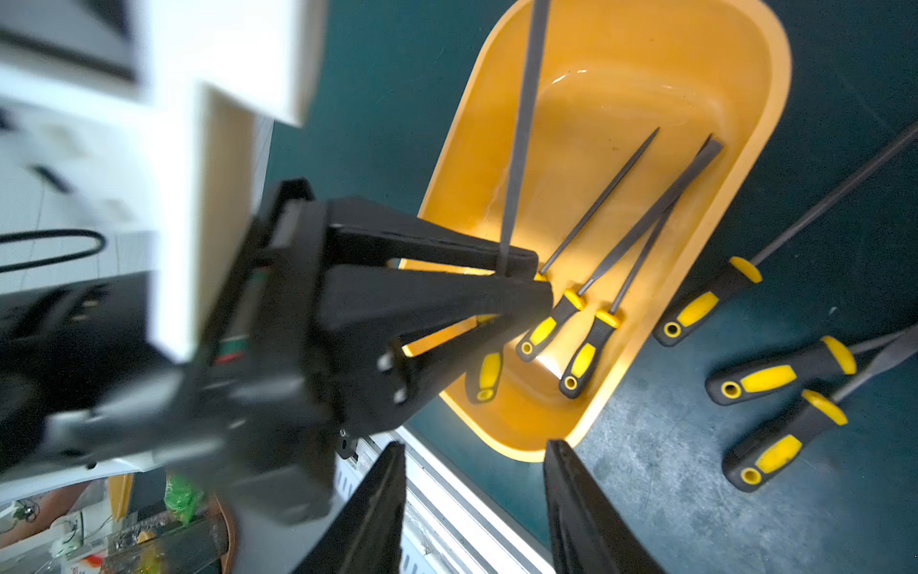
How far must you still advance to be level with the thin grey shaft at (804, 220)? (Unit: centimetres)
10.6 centimetres
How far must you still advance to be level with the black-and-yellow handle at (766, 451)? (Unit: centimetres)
5.6 centimetres
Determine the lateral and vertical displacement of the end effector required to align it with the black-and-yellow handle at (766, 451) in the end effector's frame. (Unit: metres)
Right 0.164 metres, down 0.064 metres
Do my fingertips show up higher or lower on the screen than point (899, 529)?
Higher
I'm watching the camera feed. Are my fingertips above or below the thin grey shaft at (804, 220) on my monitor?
Below
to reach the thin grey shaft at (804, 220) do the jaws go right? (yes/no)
Yes
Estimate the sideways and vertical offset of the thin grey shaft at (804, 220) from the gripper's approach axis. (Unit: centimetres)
Right 18.3 centimetres, up 4.0 centimetres
